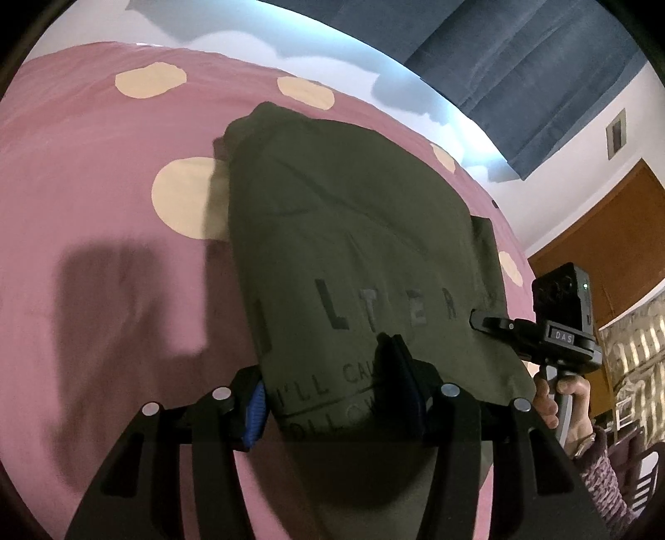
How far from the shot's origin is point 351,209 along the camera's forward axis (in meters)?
0.150

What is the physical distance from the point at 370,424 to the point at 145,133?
0.888 feet

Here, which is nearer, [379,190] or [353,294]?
[353,294]

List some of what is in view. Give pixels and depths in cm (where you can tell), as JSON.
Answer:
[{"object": "olive shirt", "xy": [357, 249], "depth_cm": 13.6}, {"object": "pink bedsheet", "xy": [83, 257]}]

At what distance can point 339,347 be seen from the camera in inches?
3.93

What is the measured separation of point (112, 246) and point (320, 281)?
129mm

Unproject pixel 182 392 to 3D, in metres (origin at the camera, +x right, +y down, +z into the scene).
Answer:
(-0.076, 0.056, 0.105)

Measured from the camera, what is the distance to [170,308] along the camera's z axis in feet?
0.398

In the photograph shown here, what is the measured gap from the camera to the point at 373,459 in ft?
0.275

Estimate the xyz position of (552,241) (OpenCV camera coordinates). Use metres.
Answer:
(1.930, -0.342, 1.643)

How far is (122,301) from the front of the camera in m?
0.106

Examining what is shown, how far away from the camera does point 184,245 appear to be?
0.142 meters

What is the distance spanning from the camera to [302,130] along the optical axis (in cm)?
16.5

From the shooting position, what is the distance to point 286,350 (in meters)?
0.096

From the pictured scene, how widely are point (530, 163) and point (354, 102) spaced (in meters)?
0.933

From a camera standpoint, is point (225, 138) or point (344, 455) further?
point (225, 138)

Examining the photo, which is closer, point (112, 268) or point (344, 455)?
point (344, 455)

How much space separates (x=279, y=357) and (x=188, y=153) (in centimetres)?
18.8
